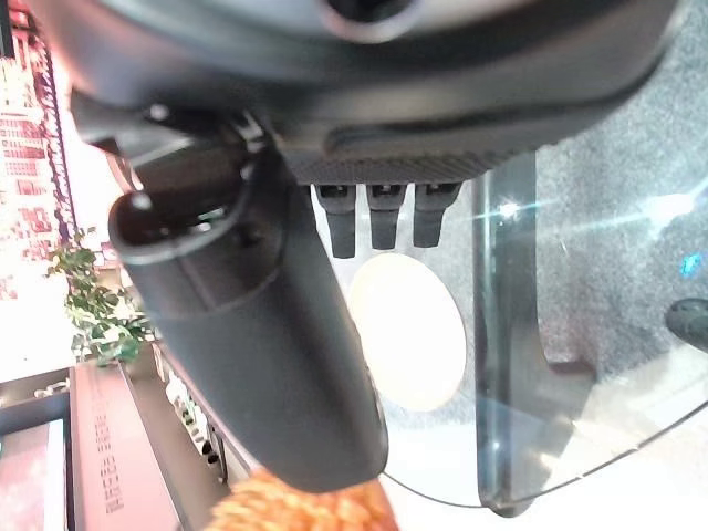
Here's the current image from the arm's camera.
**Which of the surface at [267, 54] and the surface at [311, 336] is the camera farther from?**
The surface at [311, 336].

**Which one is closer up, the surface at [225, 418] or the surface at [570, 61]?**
The surface at [570, 61].

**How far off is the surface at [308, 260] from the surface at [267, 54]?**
Approx. 0.033m.

